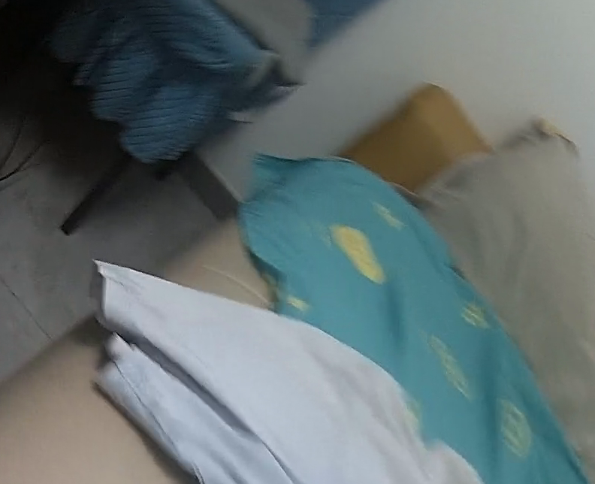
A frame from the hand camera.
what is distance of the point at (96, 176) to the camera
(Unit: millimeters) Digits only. 1019
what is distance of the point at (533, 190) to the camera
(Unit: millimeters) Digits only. 923
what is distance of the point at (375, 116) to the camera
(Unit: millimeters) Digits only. 1114
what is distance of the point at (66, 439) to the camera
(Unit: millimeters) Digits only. 238
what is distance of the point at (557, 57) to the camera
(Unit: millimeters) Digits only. 988
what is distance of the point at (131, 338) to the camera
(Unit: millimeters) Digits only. 277
